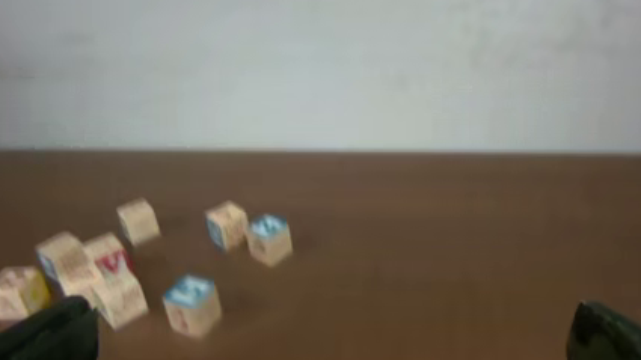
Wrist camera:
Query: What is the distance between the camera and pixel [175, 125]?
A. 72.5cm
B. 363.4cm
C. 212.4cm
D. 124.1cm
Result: A. 72.5cm
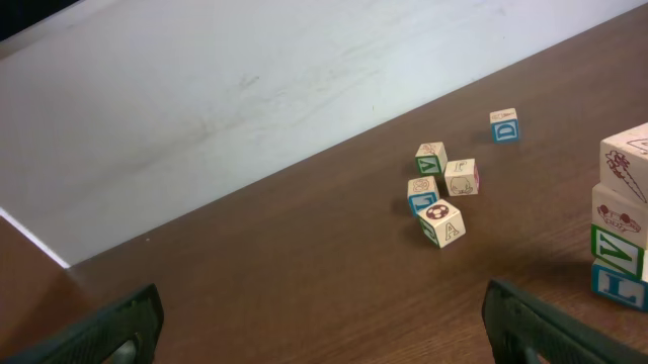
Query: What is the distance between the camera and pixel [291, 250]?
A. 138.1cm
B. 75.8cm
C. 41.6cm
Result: C. 41.6cm
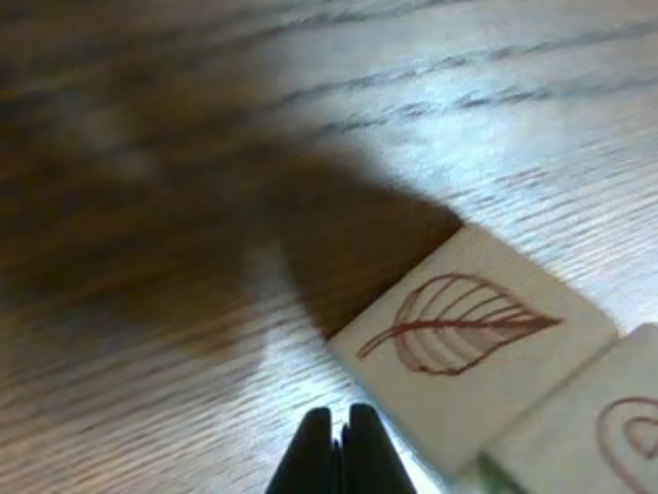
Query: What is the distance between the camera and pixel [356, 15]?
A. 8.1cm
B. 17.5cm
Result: A. 8.1cm
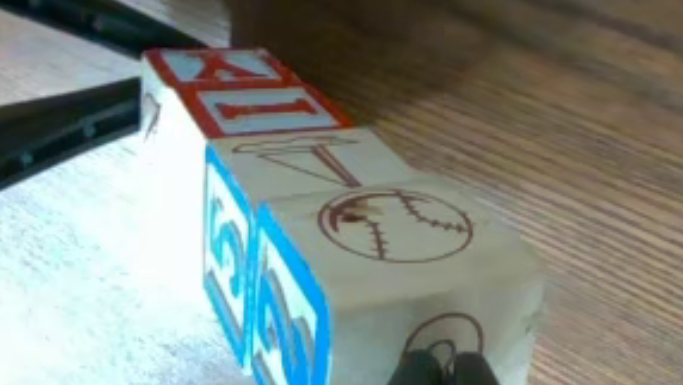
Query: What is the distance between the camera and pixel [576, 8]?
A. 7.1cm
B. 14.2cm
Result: B. 14.2cm
